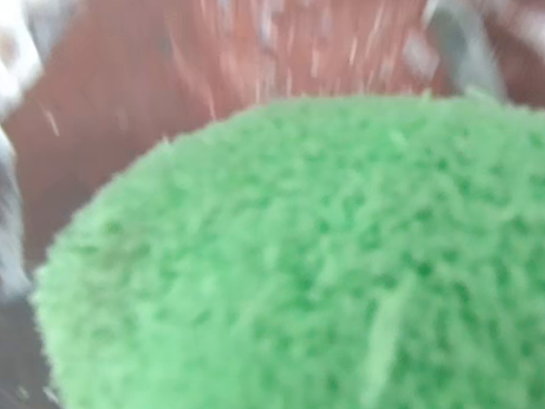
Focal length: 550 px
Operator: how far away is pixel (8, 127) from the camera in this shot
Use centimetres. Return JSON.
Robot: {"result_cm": 18.8}
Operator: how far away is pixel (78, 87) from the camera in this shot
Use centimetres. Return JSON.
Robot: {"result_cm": 17.6}
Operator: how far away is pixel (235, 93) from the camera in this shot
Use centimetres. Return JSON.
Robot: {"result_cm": 16.0}
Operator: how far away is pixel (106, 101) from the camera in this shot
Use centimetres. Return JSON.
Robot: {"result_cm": 17.5}
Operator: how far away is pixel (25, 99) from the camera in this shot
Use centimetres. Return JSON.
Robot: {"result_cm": 18.3}
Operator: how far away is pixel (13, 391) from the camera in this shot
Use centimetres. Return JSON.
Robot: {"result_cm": 23.4}
